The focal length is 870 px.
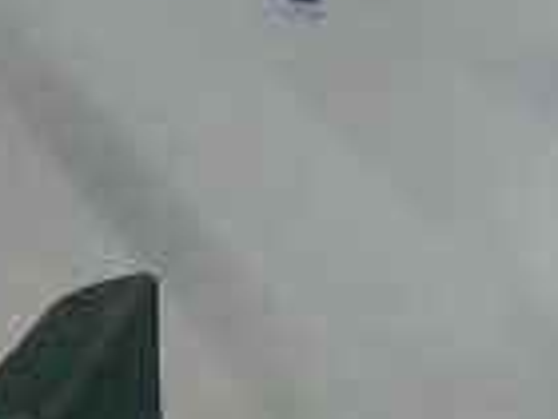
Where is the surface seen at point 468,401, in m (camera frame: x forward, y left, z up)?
(0.161, -0.036, -0.036)

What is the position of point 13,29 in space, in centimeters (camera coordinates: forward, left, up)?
(23.2, 6.7, 4.5)

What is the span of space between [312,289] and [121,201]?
48 millimetres

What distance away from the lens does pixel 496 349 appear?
0.167m

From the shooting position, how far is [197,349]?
17.1 centimetres

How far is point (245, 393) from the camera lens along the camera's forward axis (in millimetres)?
165

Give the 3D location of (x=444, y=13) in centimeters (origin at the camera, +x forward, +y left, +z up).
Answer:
(22.9, -4.4, 5.1)

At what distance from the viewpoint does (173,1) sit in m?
0.236

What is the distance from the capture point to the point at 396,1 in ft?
0.763

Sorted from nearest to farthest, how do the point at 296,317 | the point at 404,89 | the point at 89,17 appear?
the point at 296,317 → the point at 404,89 → the point at 89,17

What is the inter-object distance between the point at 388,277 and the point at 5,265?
8.0 cm

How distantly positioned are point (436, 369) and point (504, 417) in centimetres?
1.6

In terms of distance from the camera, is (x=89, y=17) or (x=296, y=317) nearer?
(x=296, y=317)

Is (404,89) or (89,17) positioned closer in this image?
(404,89)

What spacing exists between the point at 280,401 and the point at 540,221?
0.070 meters

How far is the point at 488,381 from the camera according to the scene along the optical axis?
163 mm

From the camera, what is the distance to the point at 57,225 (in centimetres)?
19.2

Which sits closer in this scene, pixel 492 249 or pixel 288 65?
pixel 492 249

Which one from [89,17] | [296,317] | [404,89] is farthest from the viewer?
[89,17]

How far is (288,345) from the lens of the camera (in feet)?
0.559

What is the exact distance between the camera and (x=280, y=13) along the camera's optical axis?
23.2 centimetres

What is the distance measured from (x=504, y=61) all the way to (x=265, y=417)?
11.1cm
